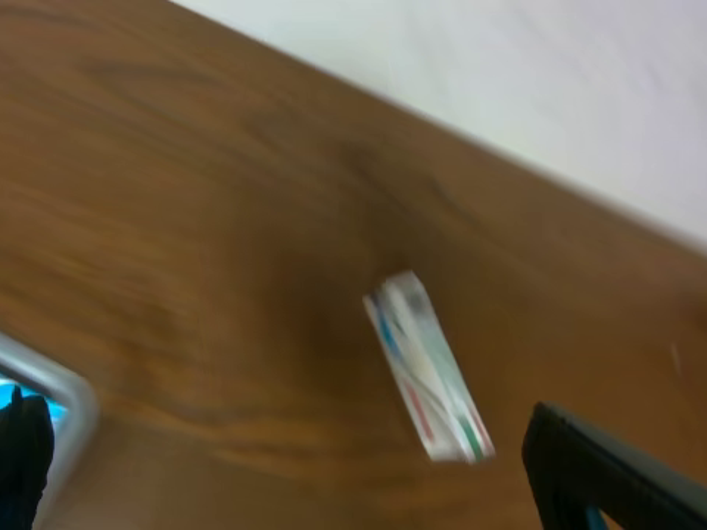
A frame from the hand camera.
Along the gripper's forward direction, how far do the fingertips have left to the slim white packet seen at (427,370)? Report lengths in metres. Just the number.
0.188

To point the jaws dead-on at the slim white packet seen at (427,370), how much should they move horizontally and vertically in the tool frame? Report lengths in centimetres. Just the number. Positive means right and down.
(9.2, 12.5)

